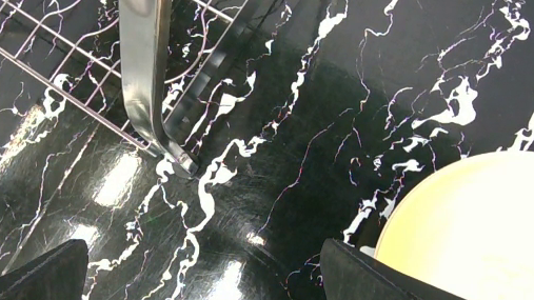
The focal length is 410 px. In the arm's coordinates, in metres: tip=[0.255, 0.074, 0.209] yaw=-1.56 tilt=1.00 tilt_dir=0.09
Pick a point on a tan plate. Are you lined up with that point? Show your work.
Tan plate: pixel (463, 233)
Going straight down, the gripper lands at: (237, 249)
Error right in the image ≈ 0.172 m
Error up in the image ≈ 0.010 m
Image right, in the arm's axes = (cos(yaw), sin(yaw)) = (cos(-1.56), sin(-1.56)) = (0.011, -1.000)
Image up, in the arm's axes = (-sin(yaw), cos(yaw)) = (1.000, 0.011)
Move = error right * image right + error up * image up = 0.172 * (0.011, -1.000) + 0.010 * (1.000, 0.011) = (0.012, -0.172) m
New position = tip + move = (0.255, 0.074) + (0.012, -0.172) = (0.267, -0.098) m
Length of the move = sqrt(0.012^2 + (-0.172)^2) = 0.172 m
Lined up (within 0.02 m)? 0.172 >= 0.02, so no
